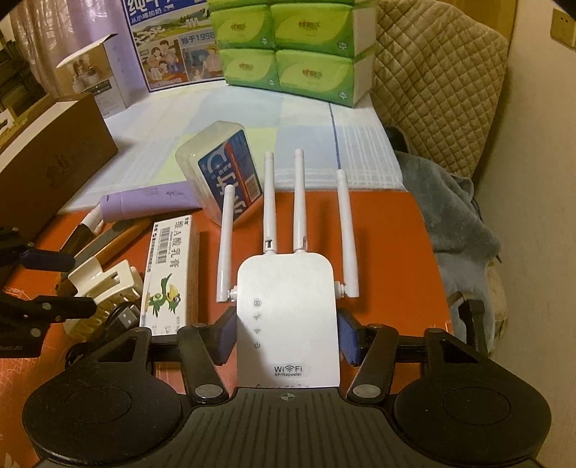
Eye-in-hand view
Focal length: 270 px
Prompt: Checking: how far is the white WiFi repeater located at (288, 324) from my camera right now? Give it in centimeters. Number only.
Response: 12.7

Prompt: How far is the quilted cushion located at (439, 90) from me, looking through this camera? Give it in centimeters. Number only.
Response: 47.7

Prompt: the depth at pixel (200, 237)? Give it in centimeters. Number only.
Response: 24.1

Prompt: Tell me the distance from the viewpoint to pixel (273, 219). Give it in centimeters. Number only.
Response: 15.9

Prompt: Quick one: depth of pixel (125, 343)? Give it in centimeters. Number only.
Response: 7.4

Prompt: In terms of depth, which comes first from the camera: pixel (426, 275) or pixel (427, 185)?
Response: pixel (426, 275)

